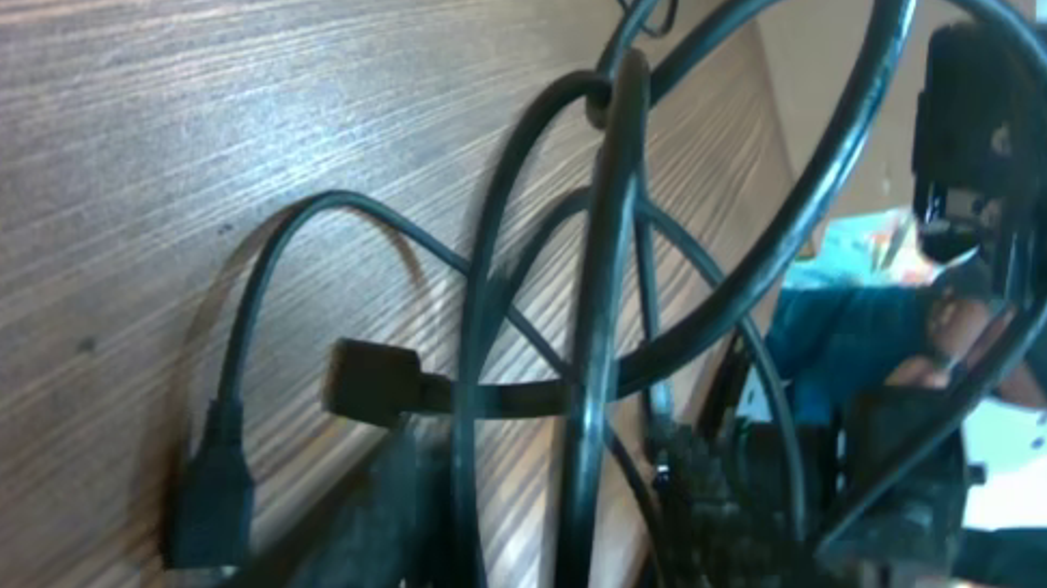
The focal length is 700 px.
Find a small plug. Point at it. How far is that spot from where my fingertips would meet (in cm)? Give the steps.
Where the fingertips would meet: pixel (548, 454), depth ~ 9.5 cm
Small plug: pixel (212, 520), depth ~ 18.1 cm
Forward = object depth - fingertip depth = 18.1 - 9.5 = 8.6 cm
Right of the fingertips ~ -8.9 cm
Down from the fingertips ~ 4.8 cm
Distance = sqrt(forward**2 + right**2 + down**2) = sqrt(8.6**2 + (-8.9)**2 + 4.8**2) = 13.3 cm
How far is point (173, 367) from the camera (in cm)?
18.9
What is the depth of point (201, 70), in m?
0.21
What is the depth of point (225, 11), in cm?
22.1
